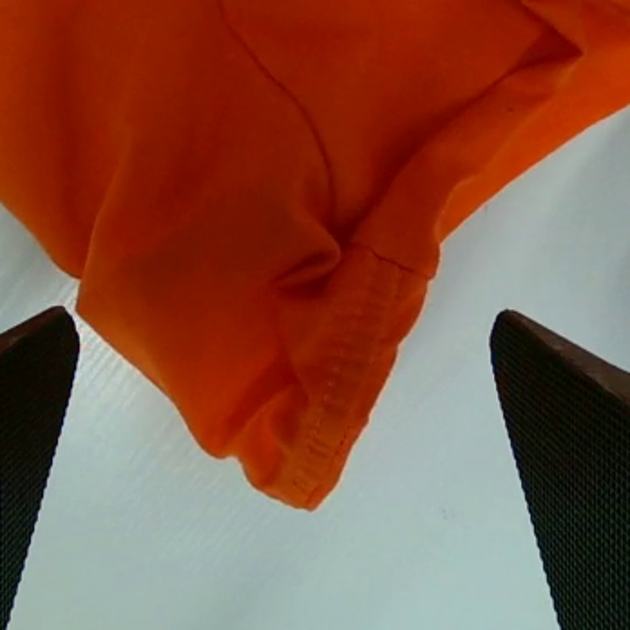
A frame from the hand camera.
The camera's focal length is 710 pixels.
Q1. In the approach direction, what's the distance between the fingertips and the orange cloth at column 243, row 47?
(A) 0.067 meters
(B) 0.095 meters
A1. (A) 0.067 meters

